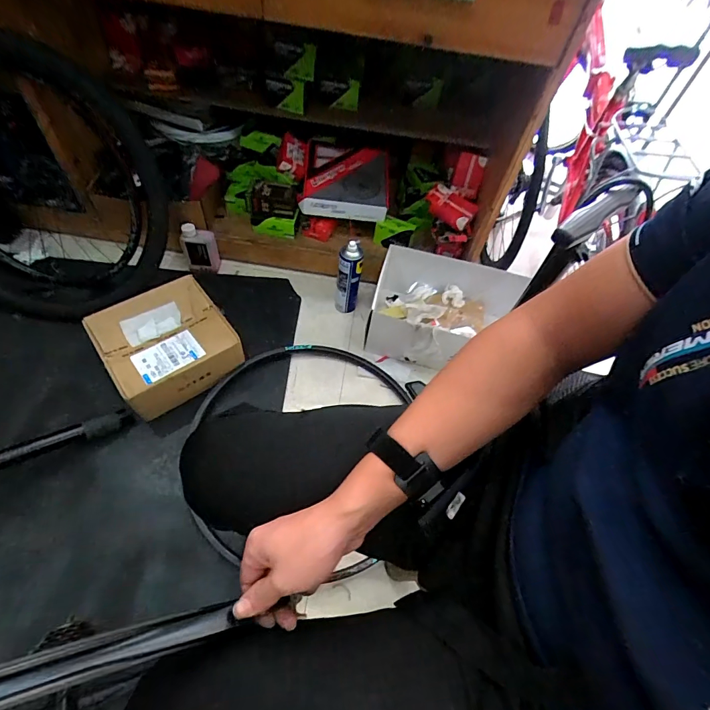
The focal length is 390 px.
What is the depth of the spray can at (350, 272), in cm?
111.7
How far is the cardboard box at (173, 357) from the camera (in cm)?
97.2
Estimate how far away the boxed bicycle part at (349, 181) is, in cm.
116.1
